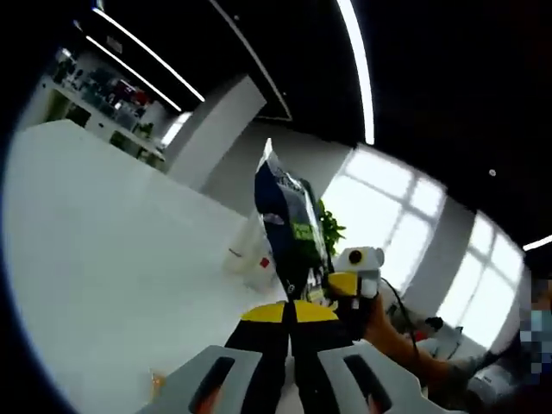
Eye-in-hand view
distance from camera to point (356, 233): 241 centimetres
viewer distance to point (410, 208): 219 centimetres
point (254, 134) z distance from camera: 359 centimetres
